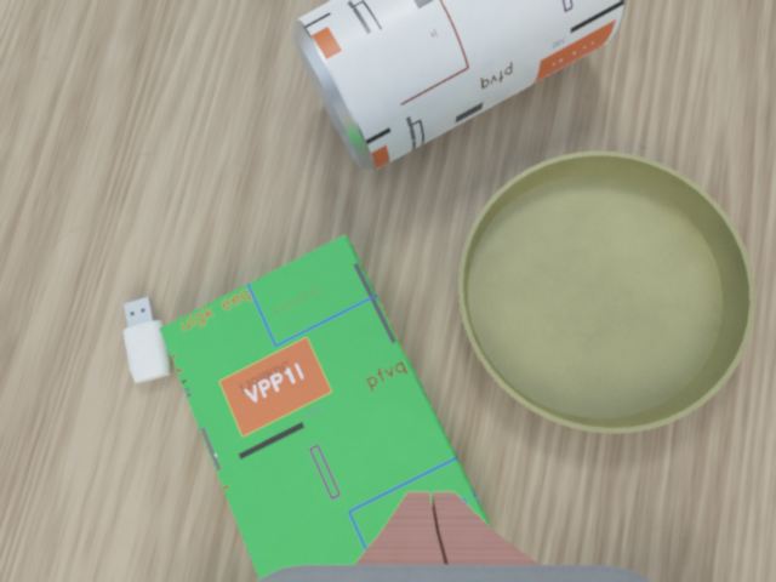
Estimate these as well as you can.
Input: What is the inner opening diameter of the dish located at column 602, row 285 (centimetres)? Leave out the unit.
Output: 11.1
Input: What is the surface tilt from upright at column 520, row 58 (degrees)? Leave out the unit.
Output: 24
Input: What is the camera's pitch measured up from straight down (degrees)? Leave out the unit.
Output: 11
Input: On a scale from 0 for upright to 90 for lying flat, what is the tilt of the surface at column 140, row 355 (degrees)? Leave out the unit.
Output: 90
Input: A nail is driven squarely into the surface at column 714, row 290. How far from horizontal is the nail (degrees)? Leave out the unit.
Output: 90
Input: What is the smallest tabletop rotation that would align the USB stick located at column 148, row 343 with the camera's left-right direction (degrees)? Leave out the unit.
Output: 74
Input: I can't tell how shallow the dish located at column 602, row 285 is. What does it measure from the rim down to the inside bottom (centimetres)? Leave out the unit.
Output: 1.4
